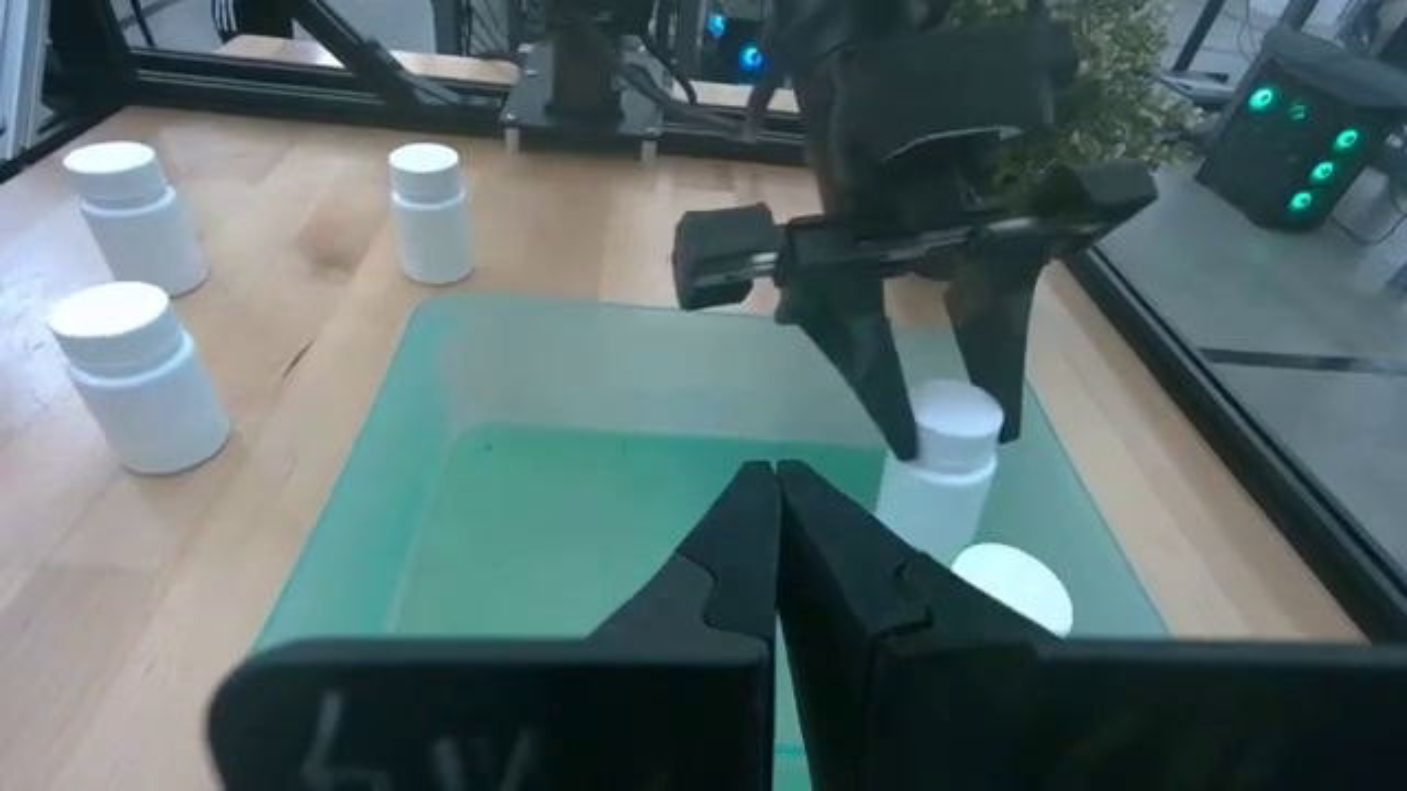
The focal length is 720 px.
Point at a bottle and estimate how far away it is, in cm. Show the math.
Pixel: (143, 385)
Edges: (98, 285), (182, 469)
Span in the image = √((182 - 98)² + (469 - 285)²) = 202 px
Physical span ≈ 7.6 cm
Distance from the camera = focal length · physical span / span in the image = 720 · 7.6 / 202 = 27.1 cm
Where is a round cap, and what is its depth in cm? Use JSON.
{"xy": [999, 570], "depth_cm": 21.3}
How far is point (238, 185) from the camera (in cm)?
47.3
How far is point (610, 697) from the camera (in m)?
0.03
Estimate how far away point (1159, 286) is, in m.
2.43
